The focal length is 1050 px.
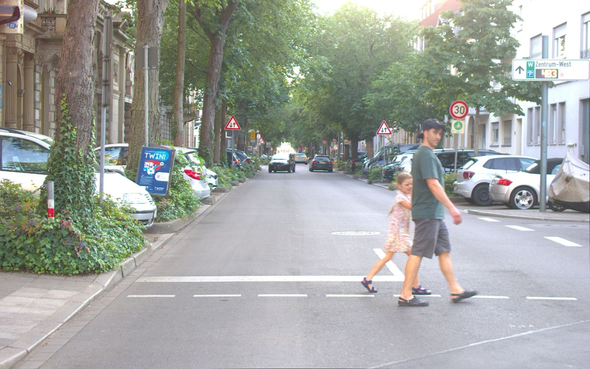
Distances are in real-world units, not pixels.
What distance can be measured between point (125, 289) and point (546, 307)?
4473 mm

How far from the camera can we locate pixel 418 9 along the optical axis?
77.5 meters

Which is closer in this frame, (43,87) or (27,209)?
(27,209)

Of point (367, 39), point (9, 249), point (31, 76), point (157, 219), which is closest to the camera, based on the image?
point (9, 249)

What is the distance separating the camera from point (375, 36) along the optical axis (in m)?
65.2

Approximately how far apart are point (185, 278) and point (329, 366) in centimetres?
520

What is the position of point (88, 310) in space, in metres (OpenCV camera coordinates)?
(-1.93, 1.22, 9.94)

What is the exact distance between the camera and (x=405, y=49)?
65.9 metres

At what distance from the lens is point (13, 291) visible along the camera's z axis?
10.5 meters

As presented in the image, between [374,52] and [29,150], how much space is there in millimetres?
51991

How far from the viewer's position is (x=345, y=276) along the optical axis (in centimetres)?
1238

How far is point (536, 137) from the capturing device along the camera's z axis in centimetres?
4930

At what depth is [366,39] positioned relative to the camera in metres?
63.5

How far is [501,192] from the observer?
2734 centimetres

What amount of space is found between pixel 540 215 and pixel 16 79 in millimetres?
16748

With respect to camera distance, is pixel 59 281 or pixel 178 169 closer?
pixel 59 281

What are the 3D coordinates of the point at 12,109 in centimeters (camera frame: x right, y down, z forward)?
(-854, -215, 3207)

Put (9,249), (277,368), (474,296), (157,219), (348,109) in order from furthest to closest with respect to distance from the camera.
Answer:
1. (348,109)
2. (157,219)
3. (9,249)
4. (474,296)
5. (277,368)

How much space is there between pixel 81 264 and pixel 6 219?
2.07 meters

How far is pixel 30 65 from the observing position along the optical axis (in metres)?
33.9

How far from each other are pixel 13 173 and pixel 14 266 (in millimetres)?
4556

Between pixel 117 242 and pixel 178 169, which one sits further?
pixel 178 169

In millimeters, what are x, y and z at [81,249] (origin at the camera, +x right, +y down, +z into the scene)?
(-2376, 771, 11821)
